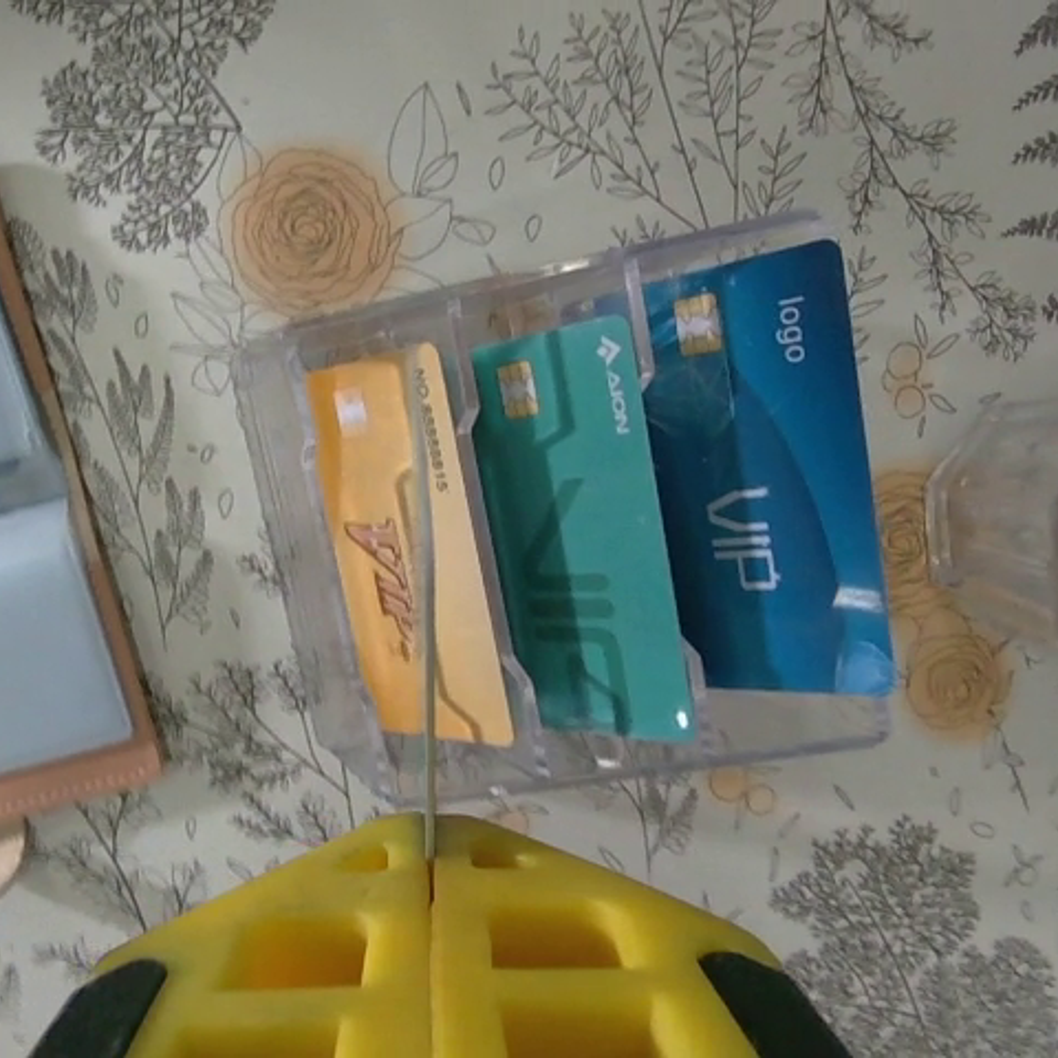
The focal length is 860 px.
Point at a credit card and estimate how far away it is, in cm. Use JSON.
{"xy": [560, 428], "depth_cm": 17.3}
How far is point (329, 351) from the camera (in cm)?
20.3
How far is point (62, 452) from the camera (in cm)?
21.1
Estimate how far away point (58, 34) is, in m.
0.199
